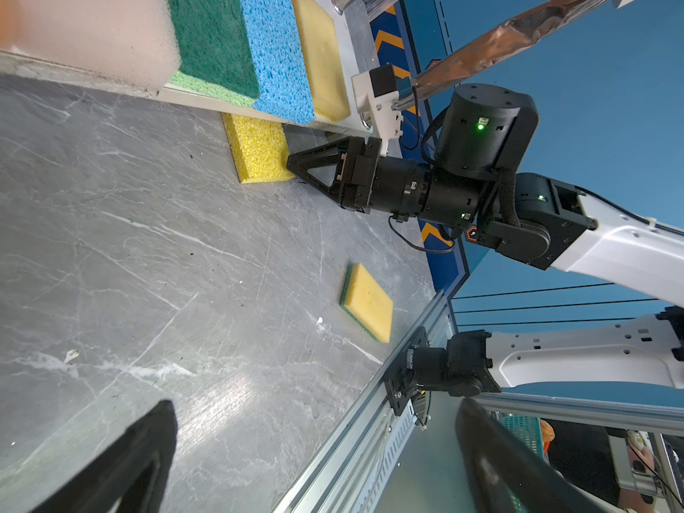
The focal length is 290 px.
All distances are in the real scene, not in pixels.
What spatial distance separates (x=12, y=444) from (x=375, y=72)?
38.7 cm

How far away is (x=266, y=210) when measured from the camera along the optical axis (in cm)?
32.5

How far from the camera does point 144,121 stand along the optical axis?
225mm

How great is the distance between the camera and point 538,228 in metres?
0.274

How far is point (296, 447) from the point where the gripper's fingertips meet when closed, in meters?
0.259

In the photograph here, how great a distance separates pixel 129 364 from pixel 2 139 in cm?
15.2

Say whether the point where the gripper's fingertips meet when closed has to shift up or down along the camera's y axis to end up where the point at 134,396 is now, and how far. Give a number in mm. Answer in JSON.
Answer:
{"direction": "down", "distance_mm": 43}

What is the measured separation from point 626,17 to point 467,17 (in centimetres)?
27.7

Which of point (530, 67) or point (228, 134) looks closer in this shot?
point (228, 134)

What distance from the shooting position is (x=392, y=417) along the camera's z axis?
483 millimetres

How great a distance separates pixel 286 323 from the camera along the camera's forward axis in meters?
0.323

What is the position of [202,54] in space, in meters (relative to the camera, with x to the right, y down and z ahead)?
(-0.094, -0.128, 0.185)

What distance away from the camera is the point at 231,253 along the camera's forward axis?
0.906ft

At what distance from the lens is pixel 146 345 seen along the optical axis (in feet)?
0.667

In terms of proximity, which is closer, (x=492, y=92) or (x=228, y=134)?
(x=492, y=92)

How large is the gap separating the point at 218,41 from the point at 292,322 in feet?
0.839

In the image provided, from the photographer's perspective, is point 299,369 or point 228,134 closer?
point 228,134

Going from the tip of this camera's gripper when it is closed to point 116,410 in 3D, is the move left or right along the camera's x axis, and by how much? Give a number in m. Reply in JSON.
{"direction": "left", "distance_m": 0.143}

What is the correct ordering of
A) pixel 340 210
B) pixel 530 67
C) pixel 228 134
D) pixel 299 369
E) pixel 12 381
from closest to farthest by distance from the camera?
pixel 12 381, pixel 228 134, pixel 299 369, pixel 340 210, pixel 530 67

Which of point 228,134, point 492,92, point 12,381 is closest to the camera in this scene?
point 12,381

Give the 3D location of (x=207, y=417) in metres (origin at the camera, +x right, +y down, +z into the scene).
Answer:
(-0.113, 0.126, 0.233)

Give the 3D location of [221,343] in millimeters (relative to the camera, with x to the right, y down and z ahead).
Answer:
(-111, 73, 253)

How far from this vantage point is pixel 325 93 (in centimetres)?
30.8

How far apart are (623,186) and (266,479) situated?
2.566 feet

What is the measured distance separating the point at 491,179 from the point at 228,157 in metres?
0.259

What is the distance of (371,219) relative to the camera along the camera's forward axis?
0.538 m

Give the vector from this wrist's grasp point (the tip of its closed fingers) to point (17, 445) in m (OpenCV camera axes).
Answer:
(-0.169, 0.048, 0.050)
